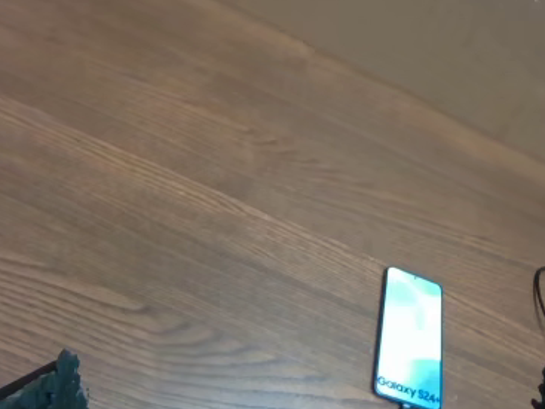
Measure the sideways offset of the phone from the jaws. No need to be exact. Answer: right by 10 centimeters
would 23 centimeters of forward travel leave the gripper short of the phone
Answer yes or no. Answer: yes
